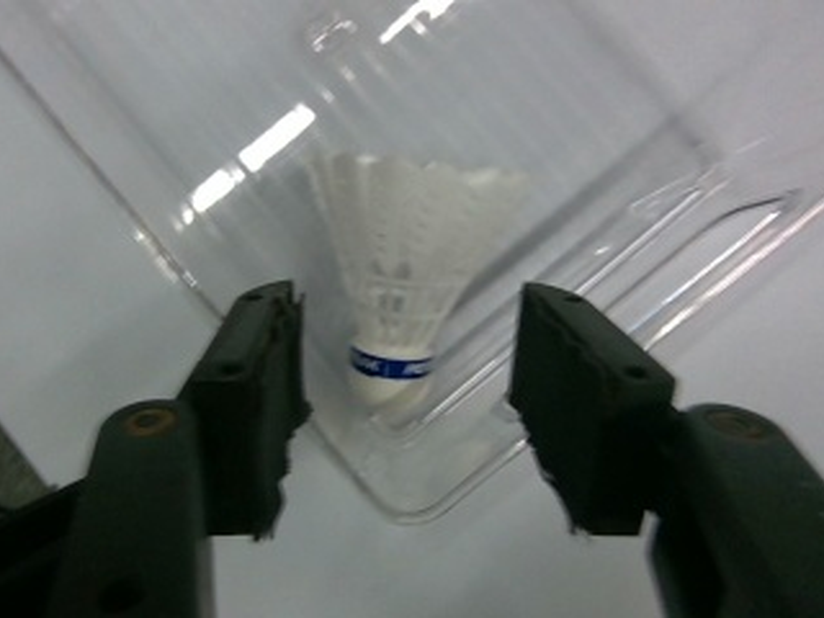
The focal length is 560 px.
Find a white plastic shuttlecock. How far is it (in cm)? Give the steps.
Position in the image: (418, 217)
Edge pixels: (403, 405), (421, 166)
Apparent span = √((421 − 403)² + (405 − 166)²) = 240 px
Actual span ≈ 7.0 cm
Distance from the camera = focal length × actual span / apparent span = 560 × 7.0 / 240 = 16.3 cm
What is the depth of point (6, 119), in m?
0.198
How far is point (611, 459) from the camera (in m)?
0.075
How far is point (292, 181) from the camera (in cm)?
19.5
